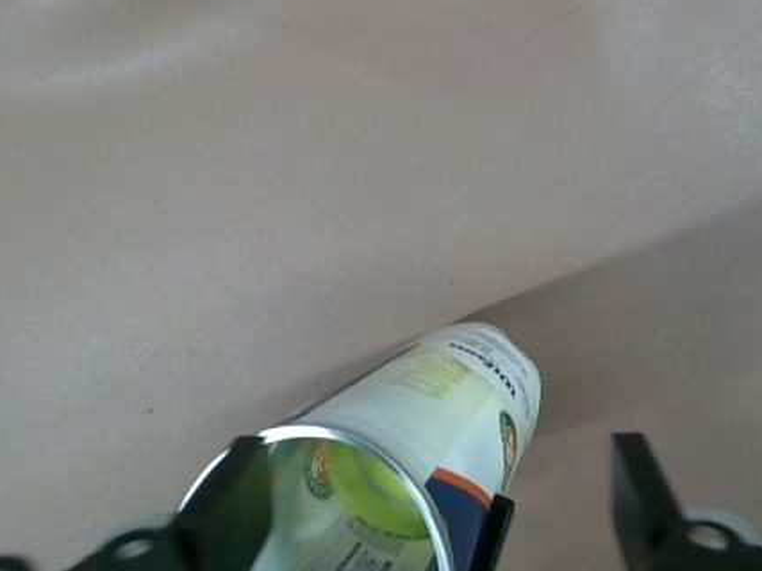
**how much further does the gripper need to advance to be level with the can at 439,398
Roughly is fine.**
To be level with the can at 439,398, the gripper must still advance 6 cm.

